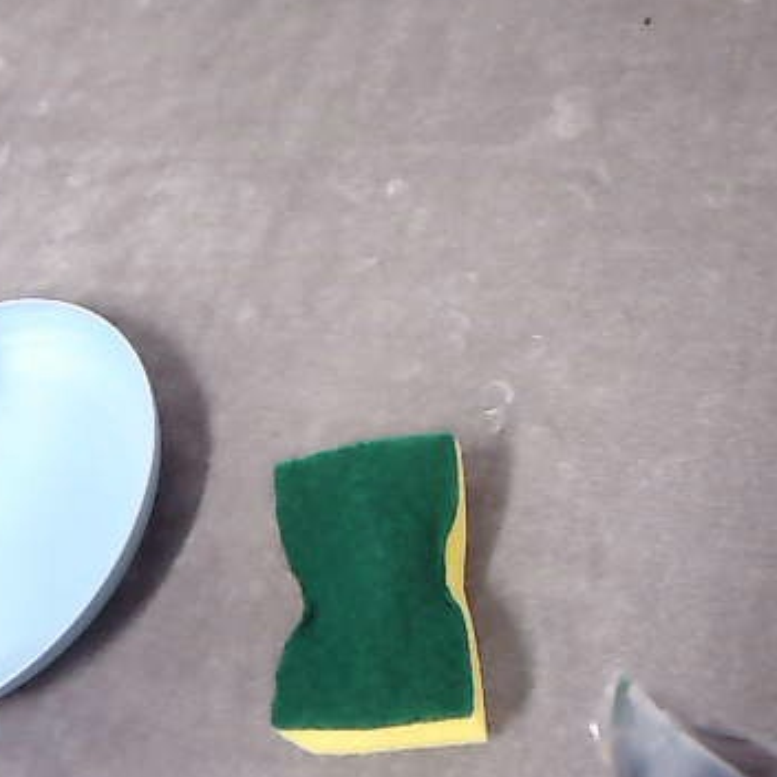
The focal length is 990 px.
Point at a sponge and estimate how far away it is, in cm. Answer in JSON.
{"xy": [380, 665], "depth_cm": 31.2}
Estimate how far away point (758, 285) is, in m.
0.352
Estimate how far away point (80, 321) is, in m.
0.443
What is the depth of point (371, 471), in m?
0.338
